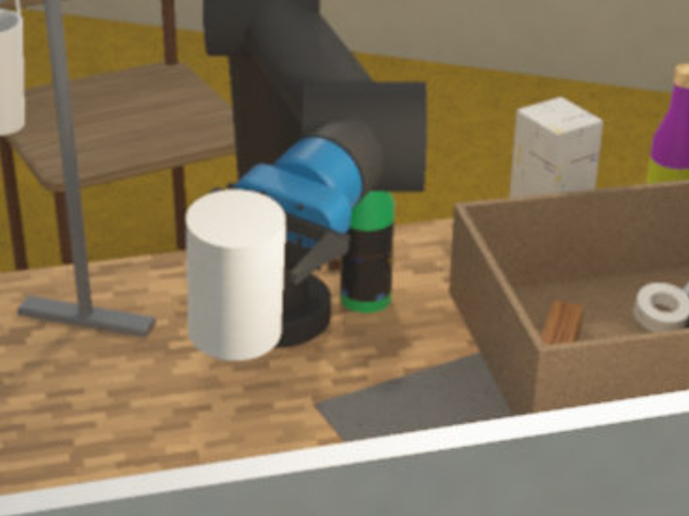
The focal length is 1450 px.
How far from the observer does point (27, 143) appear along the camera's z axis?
279.7cm

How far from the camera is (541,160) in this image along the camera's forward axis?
5.571ft

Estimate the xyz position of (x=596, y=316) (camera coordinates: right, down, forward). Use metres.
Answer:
(0.290, 0.067, 1.672)

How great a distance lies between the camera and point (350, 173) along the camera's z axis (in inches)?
46.50

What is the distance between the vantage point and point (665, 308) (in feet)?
5.54

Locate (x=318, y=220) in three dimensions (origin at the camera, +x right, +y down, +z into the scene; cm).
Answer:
(-2.1, -2.9, 114.3)

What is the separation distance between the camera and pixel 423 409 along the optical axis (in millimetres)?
1521

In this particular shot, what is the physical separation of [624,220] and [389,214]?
29.0 cm

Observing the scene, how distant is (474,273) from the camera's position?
63.16 inches

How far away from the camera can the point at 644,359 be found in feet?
4.73

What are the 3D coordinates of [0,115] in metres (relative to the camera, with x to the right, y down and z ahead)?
(-0.332, -0.138, 1.405)

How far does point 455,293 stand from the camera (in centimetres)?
169.1

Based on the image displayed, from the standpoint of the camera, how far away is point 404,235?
1.83m
